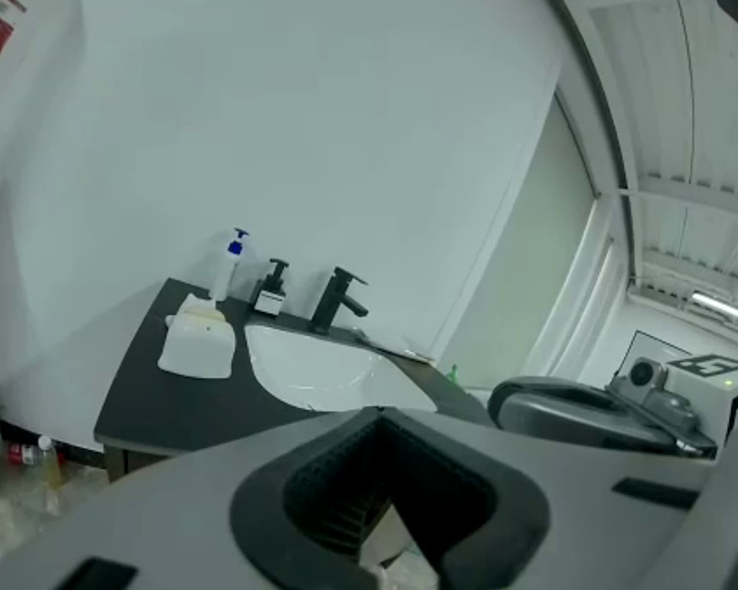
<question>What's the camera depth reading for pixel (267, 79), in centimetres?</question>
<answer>~50.1 centimeters</answer>
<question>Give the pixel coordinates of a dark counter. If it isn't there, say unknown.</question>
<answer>(155, 387)</answer>
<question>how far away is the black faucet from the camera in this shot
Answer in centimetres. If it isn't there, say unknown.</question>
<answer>~70.9 centimeters</answer>
